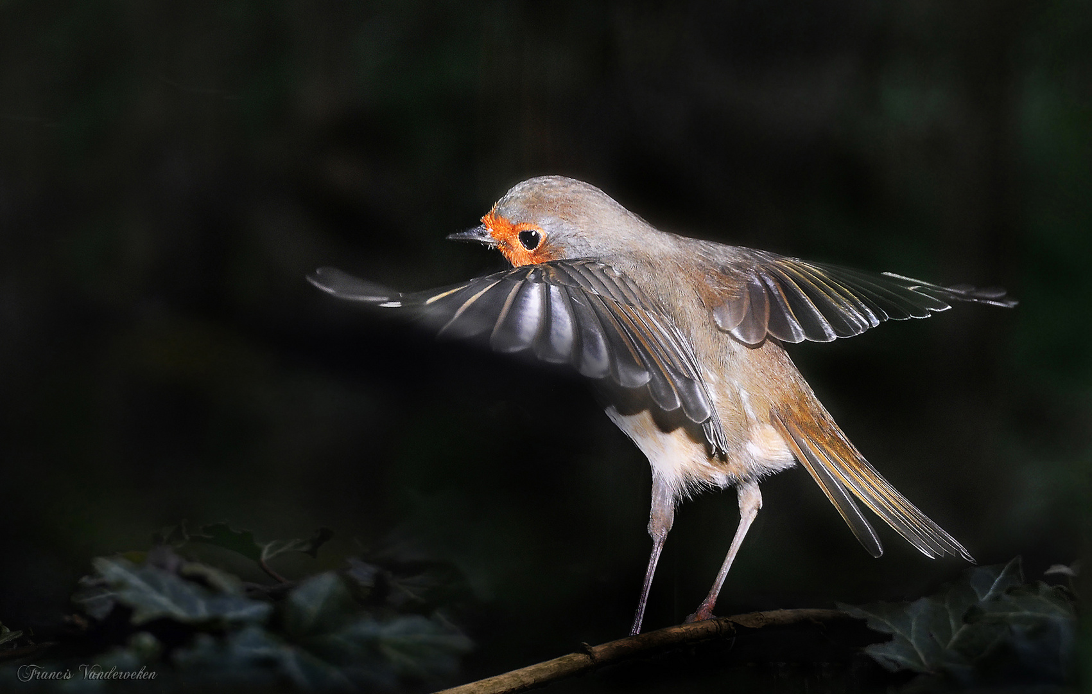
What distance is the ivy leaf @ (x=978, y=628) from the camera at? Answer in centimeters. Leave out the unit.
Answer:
20.8
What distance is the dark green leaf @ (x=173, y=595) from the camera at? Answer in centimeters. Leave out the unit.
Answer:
18.2
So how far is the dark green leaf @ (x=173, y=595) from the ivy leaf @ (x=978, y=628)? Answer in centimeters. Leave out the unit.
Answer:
17.2
